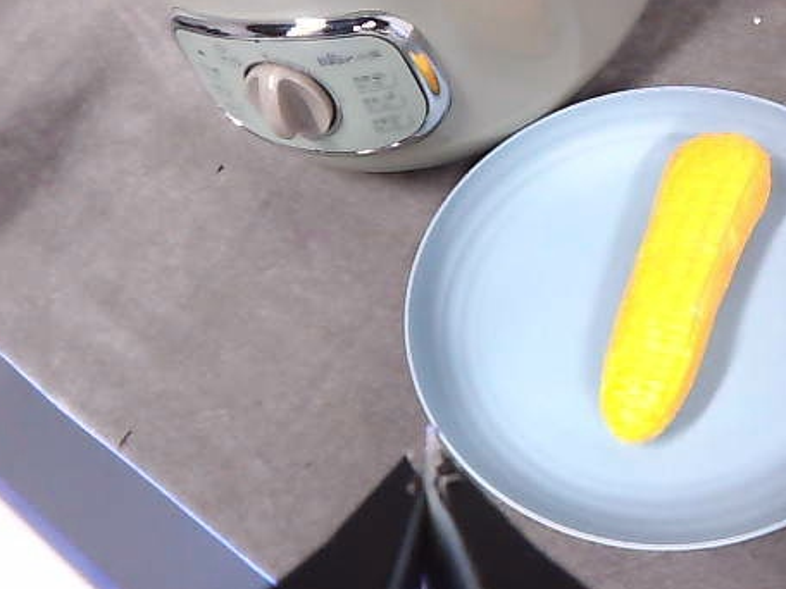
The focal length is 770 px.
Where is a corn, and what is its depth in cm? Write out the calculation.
Pixel: (714, 188)
Edge pixels: (616, 434), (736, 135)
Size in the image = √((736 - 616)² + (434 - 135)²) = 322 px
Real size ≈ 12.8 cm
Depth = focal length × real size / size in the image = 770 × 12.8 / 322 = 30.6 cm
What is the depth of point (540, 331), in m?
0.34
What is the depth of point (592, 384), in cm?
32.1
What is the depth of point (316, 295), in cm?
38.4
